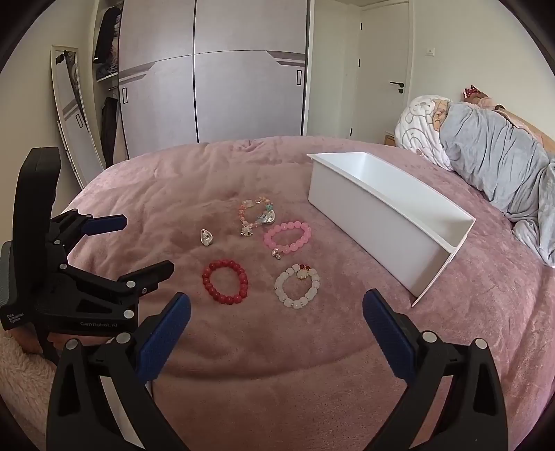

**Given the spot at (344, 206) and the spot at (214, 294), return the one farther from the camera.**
The farther one is the spot at (344, 206).

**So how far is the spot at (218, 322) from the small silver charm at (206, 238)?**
approx 0.146 m

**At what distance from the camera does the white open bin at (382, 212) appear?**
Estimated at 0.267 m.

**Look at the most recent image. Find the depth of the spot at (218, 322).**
0.219 m, roughly.

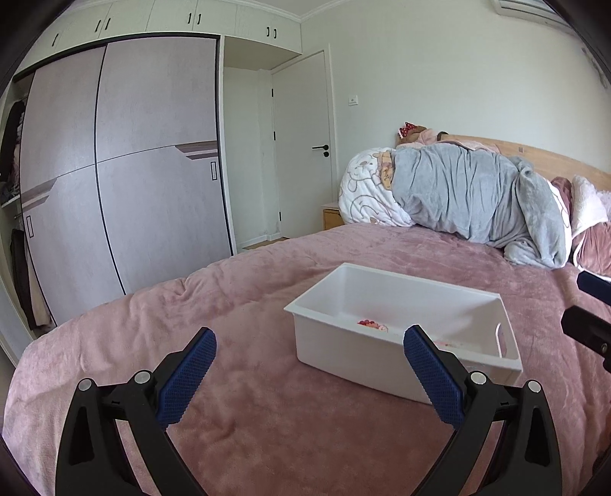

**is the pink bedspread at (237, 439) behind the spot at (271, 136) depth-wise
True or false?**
false

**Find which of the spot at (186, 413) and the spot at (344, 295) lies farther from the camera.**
That's the spot at (344, 295).

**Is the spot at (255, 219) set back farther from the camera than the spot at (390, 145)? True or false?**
true

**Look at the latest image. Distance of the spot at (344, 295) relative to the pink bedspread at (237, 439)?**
Somewhere around 0.306 m.

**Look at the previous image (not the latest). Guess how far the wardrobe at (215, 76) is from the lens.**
1.287 m, roughly.

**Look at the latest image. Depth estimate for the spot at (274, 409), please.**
Depth: 0.247 m.

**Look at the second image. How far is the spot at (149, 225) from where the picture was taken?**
I'd say 1.285 m.

